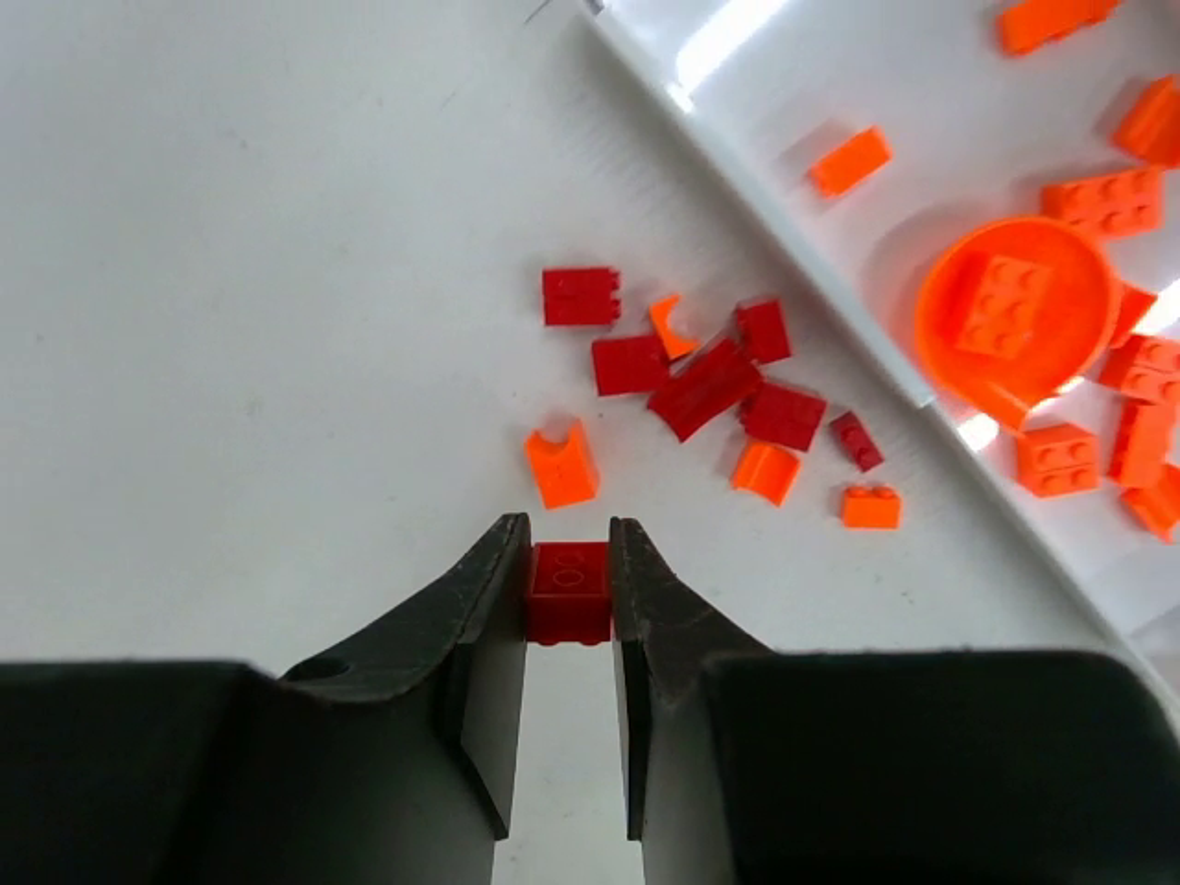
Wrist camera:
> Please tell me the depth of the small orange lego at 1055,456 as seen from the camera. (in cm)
19.5
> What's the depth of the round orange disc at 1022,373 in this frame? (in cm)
18.7
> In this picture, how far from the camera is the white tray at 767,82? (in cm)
18.9
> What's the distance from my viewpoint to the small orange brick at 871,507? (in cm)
21.6
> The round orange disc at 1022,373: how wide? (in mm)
48
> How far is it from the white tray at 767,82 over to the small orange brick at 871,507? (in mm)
123
